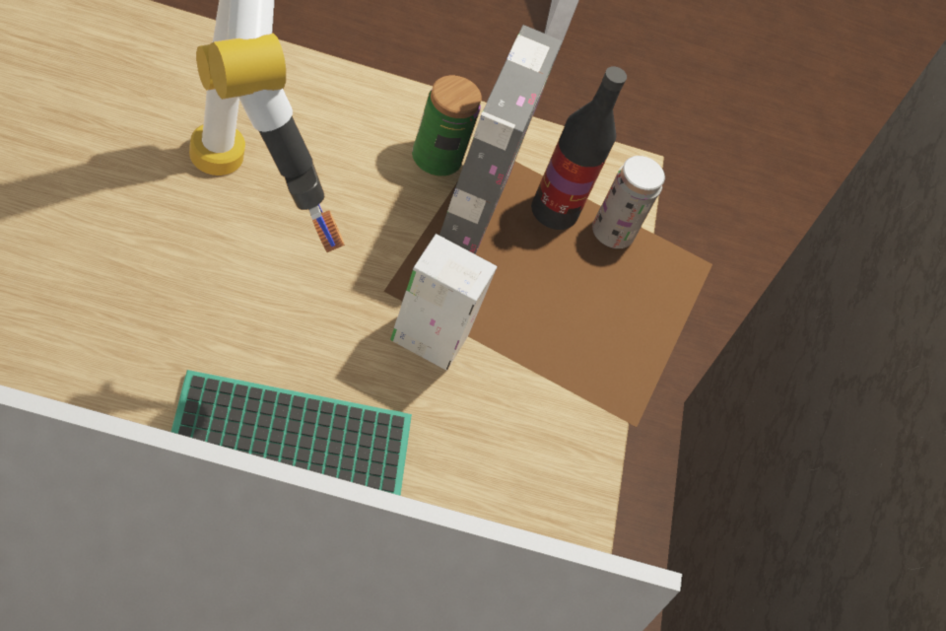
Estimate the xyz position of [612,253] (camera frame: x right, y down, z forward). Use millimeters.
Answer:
(213, -94, 2007)

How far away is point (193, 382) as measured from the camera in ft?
5.59

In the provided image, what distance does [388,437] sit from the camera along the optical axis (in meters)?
1.73

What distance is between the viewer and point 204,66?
1.76 m

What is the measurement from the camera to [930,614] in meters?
1.44

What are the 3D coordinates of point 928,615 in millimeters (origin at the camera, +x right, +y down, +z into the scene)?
(501, 330, 1445)

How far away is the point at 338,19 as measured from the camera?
3.11m

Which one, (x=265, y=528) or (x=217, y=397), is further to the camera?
(x=217, y=397)

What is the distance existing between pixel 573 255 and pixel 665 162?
3.863 feet

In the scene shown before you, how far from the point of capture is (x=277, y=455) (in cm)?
167.3

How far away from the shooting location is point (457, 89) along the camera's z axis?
1.92 meters

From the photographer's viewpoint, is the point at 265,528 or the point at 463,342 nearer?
the point at 265,528

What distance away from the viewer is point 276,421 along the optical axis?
5.575 feet

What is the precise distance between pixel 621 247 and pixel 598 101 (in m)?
0.28

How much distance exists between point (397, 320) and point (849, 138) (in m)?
1.88

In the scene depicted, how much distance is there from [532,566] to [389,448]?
34.5 cm

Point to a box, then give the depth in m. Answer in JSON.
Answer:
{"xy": [441, 302], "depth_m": 1.714}

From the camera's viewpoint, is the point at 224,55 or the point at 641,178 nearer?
the point at 224,55
